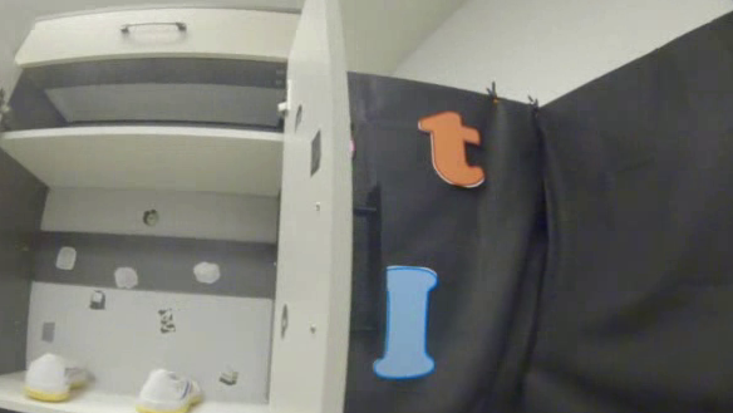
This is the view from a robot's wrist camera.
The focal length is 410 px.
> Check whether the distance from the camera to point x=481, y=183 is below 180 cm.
yep
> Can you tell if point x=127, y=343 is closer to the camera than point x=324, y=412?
nope
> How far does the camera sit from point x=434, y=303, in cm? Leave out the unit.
106.3
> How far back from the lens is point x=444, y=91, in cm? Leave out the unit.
134.7
